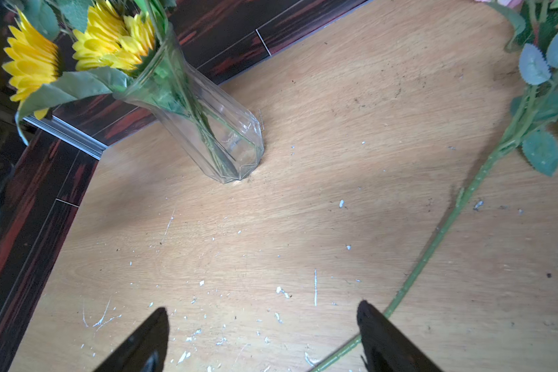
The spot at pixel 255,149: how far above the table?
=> It's 1.9 cm up.
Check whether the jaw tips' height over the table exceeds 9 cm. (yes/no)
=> yes
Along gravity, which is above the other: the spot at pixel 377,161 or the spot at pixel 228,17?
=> The spot at pixel 228,17 is higher.
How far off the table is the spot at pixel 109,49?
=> Its height is 20.8 cm.
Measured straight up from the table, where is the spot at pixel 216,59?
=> Its height is 3.3 cm.
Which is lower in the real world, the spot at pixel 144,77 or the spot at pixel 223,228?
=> The spot at pixel 223,228 is lower.
